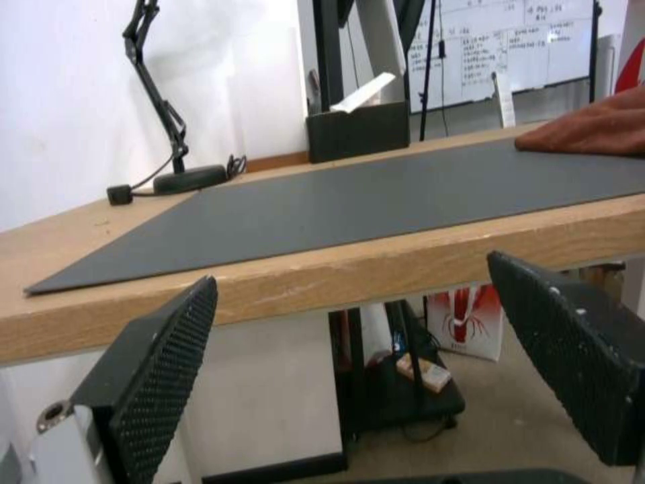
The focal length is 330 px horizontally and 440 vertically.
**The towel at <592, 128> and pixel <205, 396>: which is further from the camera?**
pixel <205, 396>

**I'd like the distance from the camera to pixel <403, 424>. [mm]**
1064 millimeters

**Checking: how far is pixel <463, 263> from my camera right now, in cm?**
23.8 centimeters

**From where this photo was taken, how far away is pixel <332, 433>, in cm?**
105.2 centimeters

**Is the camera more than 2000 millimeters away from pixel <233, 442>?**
no

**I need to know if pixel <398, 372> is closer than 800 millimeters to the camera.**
no

